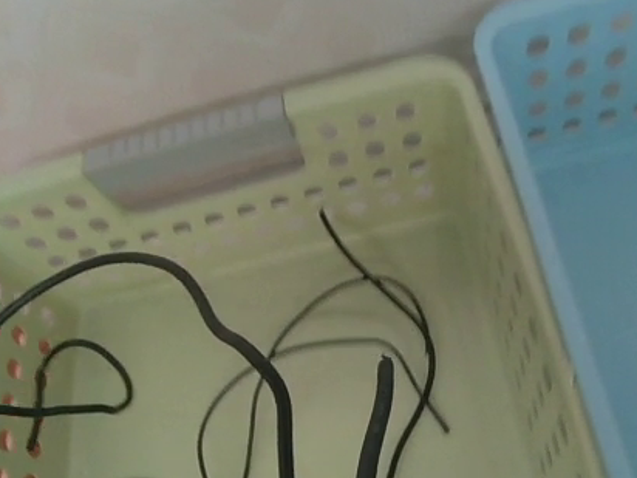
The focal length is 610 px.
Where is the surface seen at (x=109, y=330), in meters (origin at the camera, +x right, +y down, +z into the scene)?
(-0.098, 0.043, 0.291)

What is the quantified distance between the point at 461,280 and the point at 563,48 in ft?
0.314

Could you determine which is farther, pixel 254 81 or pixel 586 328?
pixel 254 81

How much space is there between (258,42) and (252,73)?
1.8 centimetres

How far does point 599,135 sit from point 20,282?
255 mm

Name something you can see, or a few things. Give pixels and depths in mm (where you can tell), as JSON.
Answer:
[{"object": "light blue basket", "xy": [608, 79], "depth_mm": 230}, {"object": "black wire", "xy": [376, 418]}, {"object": "pale green perforated plastic basket", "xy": [515, 218], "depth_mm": 179}]

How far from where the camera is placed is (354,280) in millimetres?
266

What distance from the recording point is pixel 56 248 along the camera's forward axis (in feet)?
0.877

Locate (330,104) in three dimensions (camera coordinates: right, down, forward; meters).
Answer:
(0.004, -0.047, 0.221)

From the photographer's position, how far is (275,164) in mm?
242

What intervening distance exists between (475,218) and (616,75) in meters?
0.077

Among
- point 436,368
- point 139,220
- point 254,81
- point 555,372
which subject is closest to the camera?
point 555,372

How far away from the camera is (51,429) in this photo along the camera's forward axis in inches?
10.28

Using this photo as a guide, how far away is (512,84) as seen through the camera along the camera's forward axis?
227 mm

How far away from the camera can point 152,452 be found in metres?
0.256

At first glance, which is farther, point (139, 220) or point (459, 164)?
point (139, 220)

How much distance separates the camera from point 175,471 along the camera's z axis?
0.249 meters

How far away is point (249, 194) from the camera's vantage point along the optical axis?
0.831 ft
